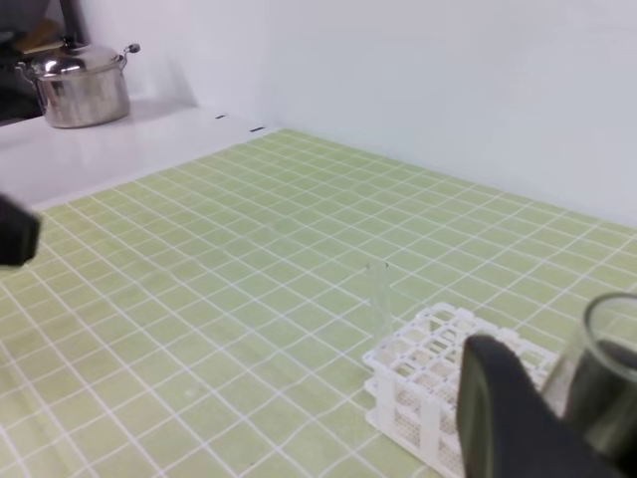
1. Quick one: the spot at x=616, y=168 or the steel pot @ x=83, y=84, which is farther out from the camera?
steel pot @ x=83, y=84
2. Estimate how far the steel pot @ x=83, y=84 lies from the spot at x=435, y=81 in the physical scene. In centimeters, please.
79.0
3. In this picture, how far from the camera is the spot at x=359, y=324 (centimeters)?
61.4
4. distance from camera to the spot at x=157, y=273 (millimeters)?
735
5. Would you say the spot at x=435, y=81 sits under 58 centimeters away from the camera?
No
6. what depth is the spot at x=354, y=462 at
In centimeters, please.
45.7
